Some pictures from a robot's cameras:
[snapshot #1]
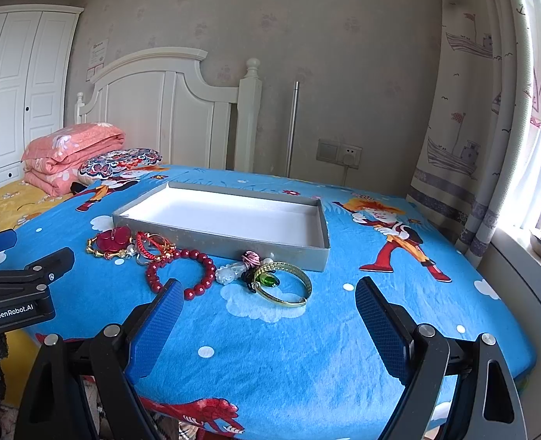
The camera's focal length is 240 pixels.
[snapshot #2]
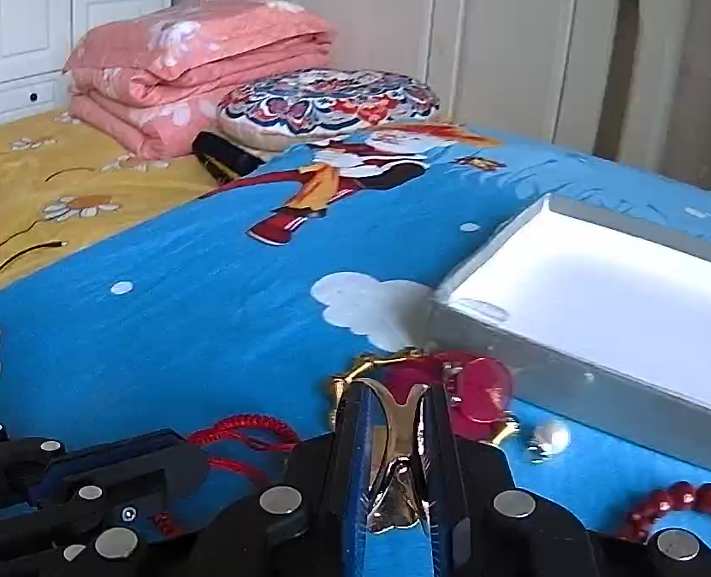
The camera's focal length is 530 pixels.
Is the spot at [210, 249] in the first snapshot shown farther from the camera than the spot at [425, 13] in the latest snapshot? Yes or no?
no
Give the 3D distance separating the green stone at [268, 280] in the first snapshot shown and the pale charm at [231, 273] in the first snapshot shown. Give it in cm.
roughly 3.9 cm
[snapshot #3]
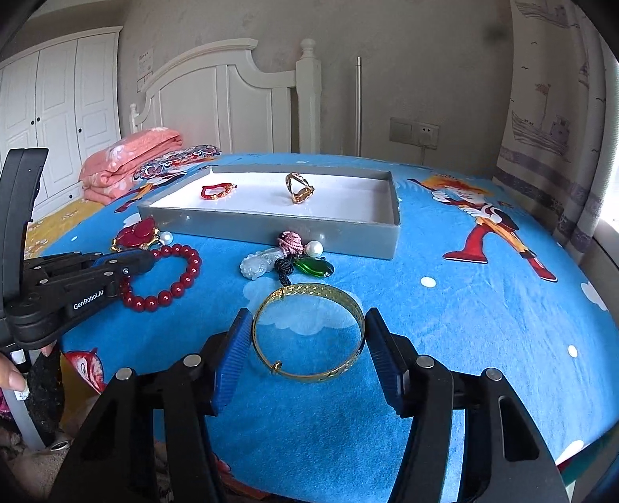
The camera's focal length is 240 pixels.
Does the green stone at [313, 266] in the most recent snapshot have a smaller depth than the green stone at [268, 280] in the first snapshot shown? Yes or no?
yes
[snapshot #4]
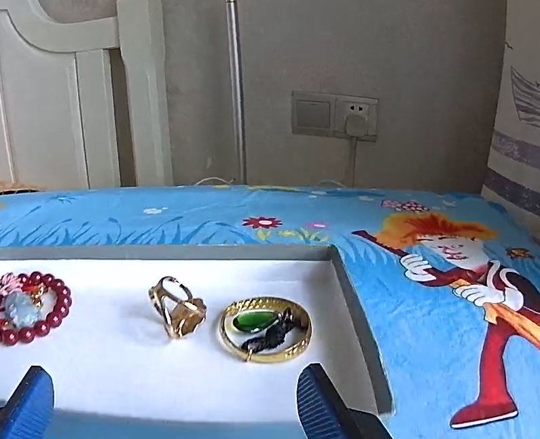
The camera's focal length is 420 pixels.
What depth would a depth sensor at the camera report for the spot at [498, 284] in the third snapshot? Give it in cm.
roughly 16.3 cm
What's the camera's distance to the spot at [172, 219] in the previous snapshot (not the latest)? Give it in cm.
roughly 23.4 cm
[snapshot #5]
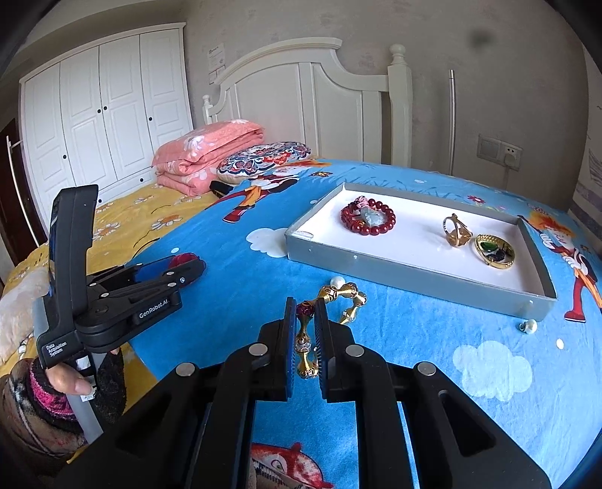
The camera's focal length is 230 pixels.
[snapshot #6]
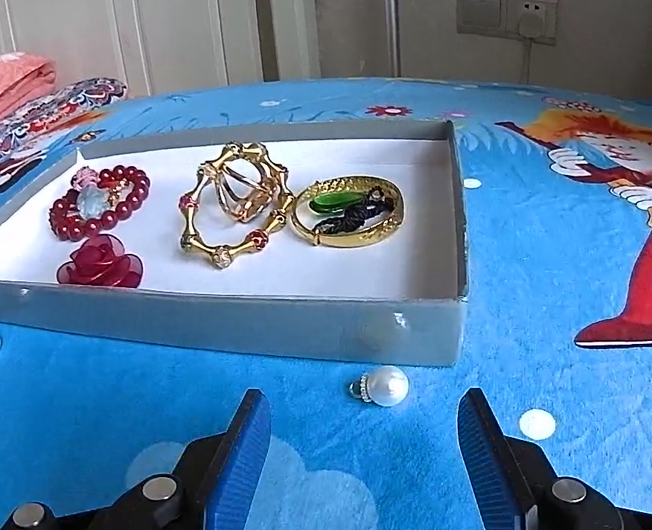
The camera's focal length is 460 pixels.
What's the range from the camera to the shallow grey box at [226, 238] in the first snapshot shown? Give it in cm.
roughly 26.9 cm
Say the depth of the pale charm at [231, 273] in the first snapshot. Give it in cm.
roughly 24.2 cm
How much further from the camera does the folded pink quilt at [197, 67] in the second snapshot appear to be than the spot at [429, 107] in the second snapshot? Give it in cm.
roughly 17.4 cm
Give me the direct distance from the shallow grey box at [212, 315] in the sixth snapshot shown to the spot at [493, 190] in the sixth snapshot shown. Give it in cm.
roughly 18.6 cm
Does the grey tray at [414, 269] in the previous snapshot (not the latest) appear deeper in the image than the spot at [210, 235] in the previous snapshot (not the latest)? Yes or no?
no
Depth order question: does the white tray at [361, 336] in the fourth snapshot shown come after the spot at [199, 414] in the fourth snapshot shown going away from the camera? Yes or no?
yes
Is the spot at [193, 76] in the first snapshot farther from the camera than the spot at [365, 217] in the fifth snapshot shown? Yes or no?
yes
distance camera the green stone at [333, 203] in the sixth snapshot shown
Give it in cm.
roughly 24.4 cm
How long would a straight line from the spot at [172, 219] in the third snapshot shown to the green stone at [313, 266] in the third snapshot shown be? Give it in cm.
roughly 16.6 cm
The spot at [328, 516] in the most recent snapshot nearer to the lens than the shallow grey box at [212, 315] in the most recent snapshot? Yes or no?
yes
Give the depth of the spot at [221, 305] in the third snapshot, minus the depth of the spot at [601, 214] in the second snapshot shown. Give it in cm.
-16.2 cm
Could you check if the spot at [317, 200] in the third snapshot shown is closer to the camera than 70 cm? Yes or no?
yes
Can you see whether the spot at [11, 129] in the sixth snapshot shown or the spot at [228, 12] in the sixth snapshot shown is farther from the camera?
the spot at [228, 12] in the sixth snapshot shown
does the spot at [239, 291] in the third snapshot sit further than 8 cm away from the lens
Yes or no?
yes
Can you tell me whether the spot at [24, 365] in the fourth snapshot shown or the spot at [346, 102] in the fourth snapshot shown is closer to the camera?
the spot at [24, 365] in the fourth snapshot shown
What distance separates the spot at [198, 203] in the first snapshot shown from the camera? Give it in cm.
roughly 41.5 cm
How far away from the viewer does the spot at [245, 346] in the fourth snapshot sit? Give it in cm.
roughly 24.6 cm
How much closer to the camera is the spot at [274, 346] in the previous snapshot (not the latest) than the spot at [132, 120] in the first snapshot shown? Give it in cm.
103.4 cm
